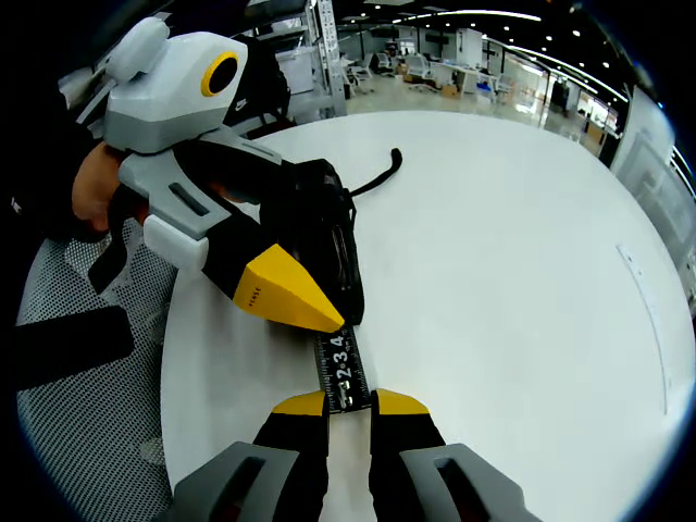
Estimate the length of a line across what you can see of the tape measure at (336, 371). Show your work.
True span ≈ 2.3 cm
Opposite edges: (318, 376), (362, 365)
Apparent span = √((362 − 318)² + (376 − 365)²) = 45 px
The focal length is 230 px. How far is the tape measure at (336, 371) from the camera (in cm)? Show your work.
Distance = focal length × true span / apparent span = 230 × 2.3 / 45 = 11.8 cm
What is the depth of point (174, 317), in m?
0.17
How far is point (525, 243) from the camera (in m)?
0.17
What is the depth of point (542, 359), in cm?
11.2
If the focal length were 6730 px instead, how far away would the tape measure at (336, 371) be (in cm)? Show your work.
Distance = focal length × true span / apparent span = 6730 × 2.3 / 45 = 344.0 cm
